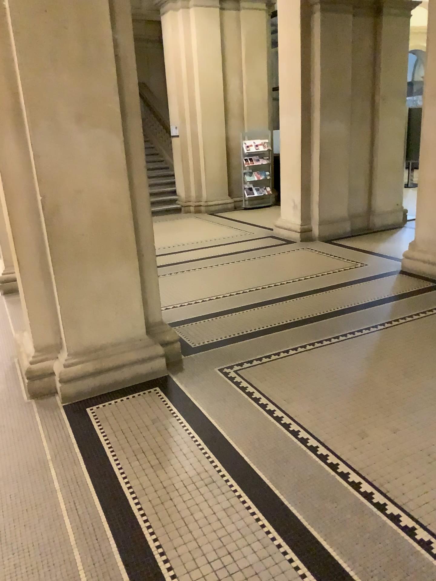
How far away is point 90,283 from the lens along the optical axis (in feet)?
10.1

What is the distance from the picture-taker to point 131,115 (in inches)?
118

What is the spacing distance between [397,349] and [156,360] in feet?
5.71

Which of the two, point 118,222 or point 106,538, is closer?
point 106,538

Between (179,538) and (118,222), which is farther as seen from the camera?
(118,222)

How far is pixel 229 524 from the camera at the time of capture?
2.03 meters

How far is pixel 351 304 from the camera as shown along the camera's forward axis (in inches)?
175

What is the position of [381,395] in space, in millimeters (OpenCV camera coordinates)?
(999, 673, 2926)

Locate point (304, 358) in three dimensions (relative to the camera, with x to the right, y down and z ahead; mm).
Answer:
(630, 538, 3480)

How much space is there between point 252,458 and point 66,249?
164 centimetres

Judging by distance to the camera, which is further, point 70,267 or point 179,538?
point 70,267

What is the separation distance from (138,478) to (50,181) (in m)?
1.73

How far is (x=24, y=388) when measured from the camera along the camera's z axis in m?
3.24

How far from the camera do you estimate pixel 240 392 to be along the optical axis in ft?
10.1

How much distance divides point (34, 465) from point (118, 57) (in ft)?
7.89

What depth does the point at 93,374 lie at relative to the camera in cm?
316

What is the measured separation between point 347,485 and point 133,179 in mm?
2109

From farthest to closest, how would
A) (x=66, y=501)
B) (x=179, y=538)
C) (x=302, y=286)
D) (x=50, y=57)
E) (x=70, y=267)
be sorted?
(x=302, y=286) > (x=70, y=267) > (x=50, y=57) > (x=66, y=501) > (x=179, y=538)

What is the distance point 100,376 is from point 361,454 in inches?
66.3

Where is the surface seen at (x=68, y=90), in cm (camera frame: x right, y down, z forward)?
(-85, -110, 275)

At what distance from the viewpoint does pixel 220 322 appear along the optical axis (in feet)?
13.8

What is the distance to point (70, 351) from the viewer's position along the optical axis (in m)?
3.19

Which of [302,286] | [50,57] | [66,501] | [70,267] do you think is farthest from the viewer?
[302,286]
